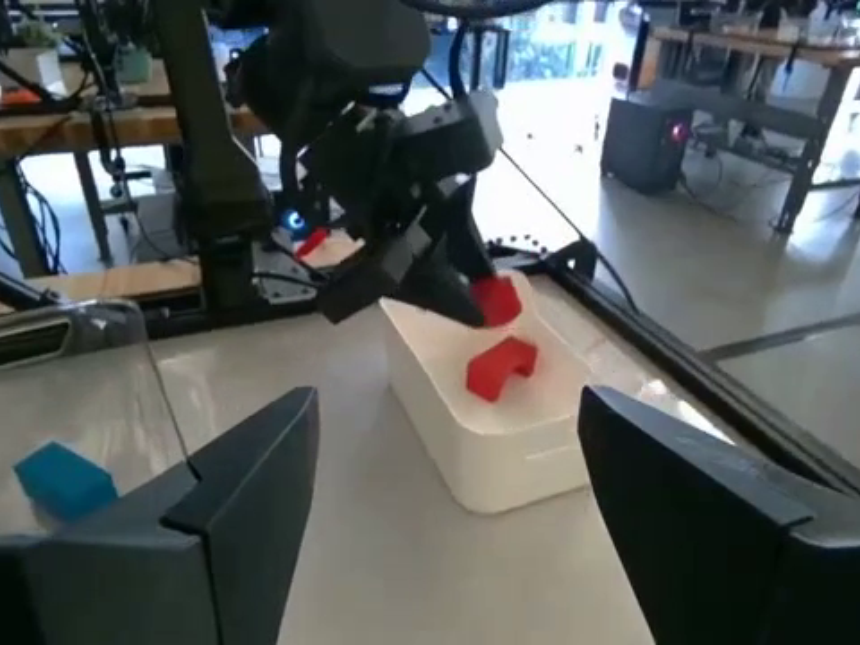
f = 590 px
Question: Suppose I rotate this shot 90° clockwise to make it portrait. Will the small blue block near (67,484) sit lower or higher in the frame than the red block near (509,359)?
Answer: higher

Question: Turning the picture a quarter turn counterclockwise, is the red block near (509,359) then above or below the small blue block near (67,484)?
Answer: above

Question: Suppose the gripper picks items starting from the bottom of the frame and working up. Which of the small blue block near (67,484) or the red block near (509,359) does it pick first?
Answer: the small blue block

